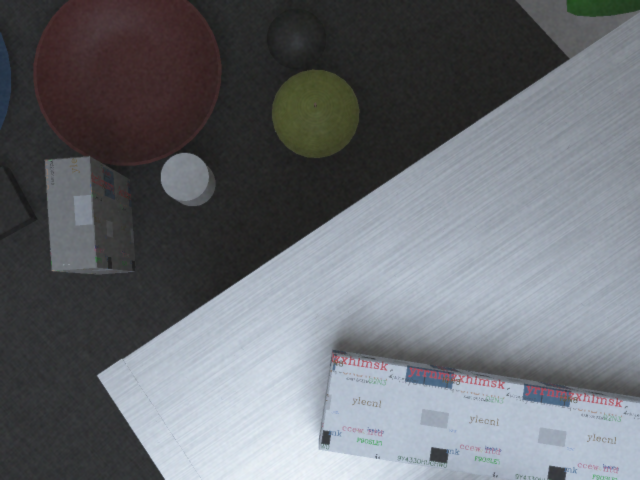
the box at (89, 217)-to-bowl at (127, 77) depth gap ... 167 millimetres
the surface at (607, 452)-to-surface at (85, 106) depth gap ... 466 millimetres
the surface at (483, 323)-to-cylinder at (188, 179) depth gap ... 372 millimetres
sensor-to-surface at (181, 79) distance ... 938 millimetres
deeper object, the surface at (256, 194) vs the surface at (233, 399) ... the surface at (256, 194)
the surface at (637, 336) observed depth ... 509 millimetres
